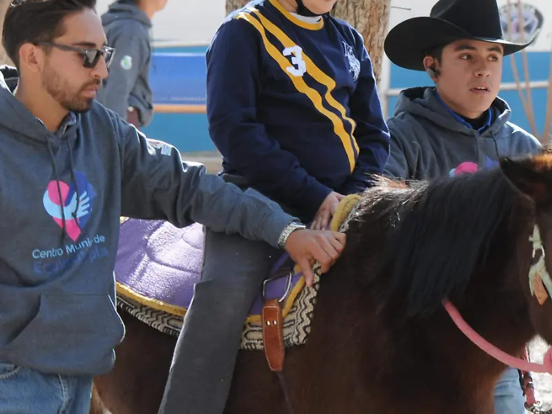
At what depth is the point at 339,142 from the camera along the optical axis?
7613 mm

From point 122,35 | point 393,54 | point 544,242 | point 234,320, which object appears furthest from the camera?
point 122,35

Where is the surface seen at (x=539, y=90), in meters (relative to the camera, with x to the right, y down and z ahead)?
(3.38, -1.49, 32.15)

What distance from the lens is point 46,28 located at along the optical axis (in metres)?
6.30

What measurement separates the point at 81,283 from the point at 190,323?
877 millimetres

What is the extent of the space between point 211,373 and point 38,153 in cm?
108

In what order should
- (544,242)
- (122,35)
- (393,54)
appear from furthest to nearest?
(122,35), (393,54), (544,242)

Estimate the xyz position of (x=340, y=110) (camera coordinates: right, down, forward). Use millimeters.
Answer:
(193, -292, 7591)

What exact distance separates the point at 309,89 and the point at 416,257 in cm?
99

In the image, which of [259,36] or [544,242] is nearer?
[544,242]

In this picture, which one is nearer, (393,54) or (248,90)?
(248,90)

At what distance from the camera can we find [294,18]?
7523mm

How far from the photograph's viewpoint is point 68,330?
247 inches

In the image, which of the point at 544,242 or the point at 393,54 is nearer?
the point at 544,242

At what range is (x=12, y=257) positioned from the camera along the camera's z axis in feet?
20.3

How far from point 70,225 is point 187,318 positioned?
38.1 inches

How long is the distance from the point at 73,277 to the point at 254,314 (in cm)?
97

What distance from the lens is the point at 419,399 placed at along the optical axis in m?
6.64

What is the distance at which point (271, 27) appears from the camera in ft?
24.4

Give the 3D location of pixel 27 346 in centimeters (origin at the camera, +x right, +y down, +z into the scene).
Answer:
(-60, 34, 613)

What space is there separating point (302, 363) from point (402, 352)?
36 cm

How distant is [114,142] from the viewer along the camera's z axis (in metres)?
6.83

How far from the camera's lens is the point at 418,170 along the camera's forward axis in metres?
8.25
